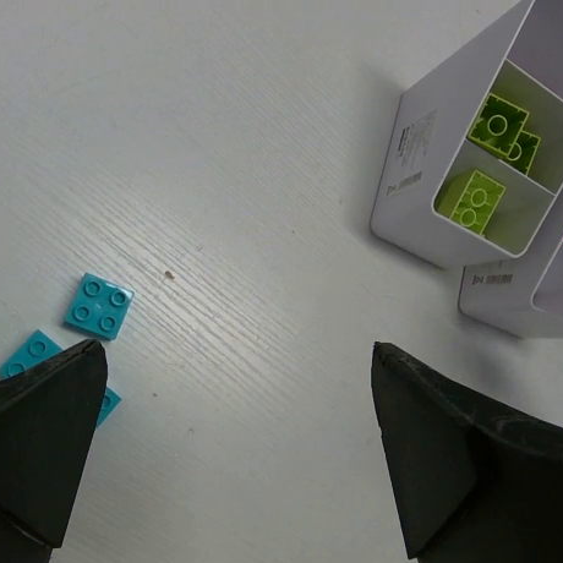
Compared with the left side of the image, does the right side show less or more of the green brick seen at x=468, y=198? More.
If I widen the canvas only on the side opposite where the green brick seen at x=468, y=198 lies relative to the gripper, do I extend the right or left edge? Left.
Working up from the photo's lower edge, would the green brick seen at x=468, y=198 be met sooner than the cyan lego seen at x=100, y=302? No.
Would a small leftward shift of the gripper, as seen by the wrist camera, take it away from or toward the cyan lego seen at x=100, y=302? Toward.
